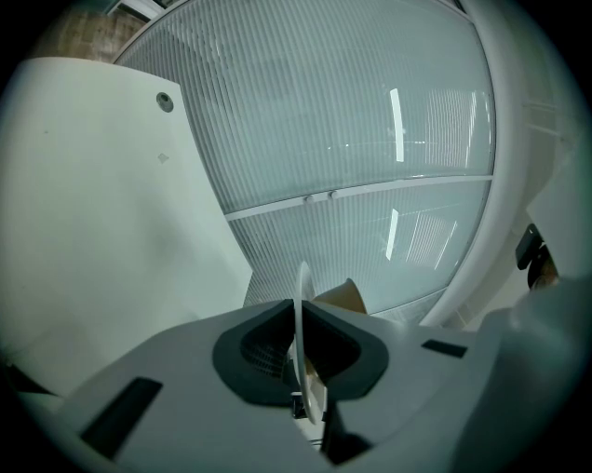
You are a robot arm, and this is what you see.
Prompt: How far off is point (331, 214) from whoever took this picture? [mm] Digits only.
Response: 591

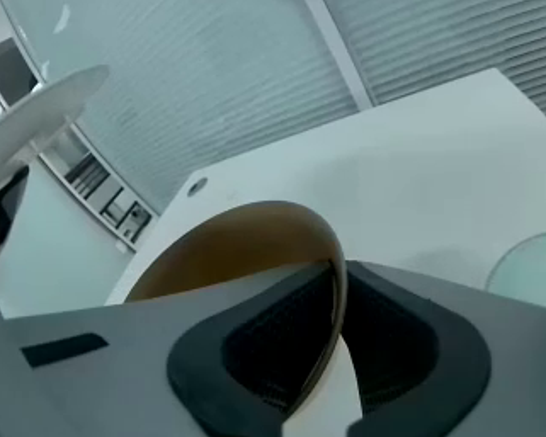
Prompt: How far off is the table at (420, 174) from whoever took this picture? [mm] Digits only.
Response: 278

